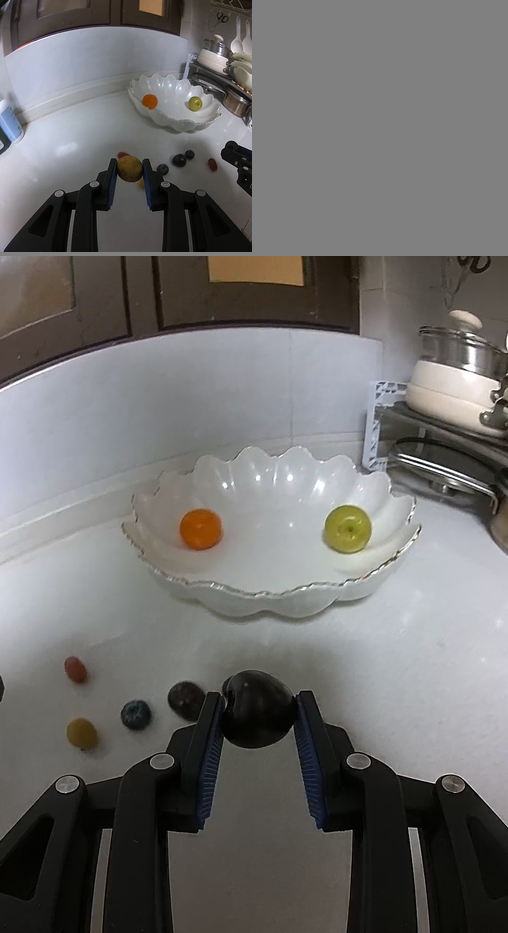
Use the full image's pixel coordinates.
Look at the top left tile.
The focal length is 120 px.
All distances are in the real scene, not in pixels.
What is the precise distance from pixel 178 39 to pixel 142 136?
502mm

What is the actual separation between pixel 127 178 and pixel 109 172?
2.2 centimetres

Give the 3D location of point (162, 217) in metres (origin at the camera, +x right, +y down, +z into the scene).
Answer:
(0.057, 0.144, 0.141)

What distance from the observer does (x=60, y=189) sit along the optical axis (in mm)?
173

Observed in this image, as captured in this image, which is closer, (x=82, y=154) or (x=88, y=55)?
(x=82, y=154)

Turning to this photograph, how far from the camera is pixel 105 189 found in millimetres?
69

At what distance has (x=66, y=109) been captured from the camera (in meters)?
0.355

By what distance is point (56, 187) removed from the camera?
0.569 ft

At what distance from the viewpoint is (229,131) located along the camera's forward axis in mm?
290

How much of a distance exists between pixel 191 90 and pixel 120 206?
1.398 ft

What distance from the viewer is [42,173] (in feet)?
0.629

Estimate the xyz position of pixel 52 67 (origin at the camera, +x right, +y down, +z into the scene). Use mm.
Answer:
(-221, -177, 277)

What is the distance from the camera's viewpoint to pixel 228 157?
12.0 centimetres

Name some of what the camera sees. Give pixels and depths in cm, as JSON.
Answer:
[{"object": "yellow-brown speckled fruit", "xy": [130, 168], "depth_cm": 9.9}, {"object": "red fruit", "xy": [213, 164], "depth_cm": 19.5}]

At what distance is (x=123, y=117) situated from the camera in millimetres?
324

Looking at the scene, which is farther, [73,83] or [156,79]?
[156,79]

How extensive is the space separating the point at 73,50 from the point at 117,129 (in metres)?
0.273

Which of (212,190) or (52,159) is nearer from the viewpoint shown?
(212,190)
